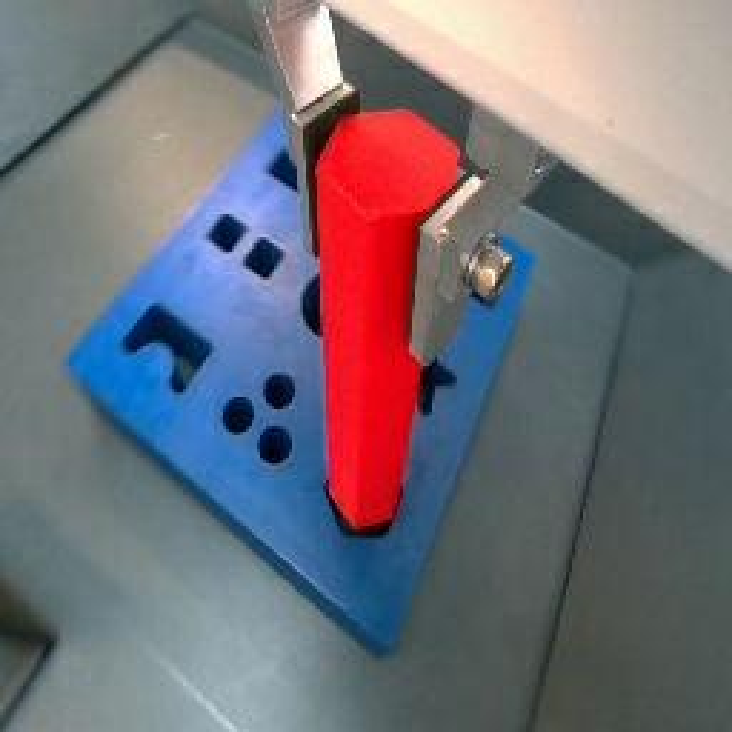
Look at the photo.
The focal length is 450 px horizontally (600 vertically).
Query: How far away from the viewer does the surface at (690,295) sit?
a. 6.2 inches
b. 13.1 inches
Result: b. 13.1 inches
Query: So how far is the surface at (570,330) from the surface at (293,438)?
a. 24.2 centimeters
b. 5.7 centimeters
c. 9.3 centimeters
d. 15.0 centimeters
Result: a. 24.2 centimeters
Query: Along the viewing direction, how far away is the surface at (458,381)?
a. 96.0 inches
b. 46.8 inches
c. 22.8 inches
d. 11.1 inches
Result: d. 11.1 inches
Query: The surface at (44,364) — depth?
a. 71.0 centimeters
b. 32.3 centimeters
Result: b. 32.3 centimeters
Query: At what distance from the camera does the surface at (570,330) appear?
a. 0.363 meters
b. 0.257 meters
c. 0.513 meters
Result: a. 0.363 meters
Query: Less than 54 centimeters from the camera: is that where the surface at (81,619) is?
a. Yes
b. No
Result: a. Yes
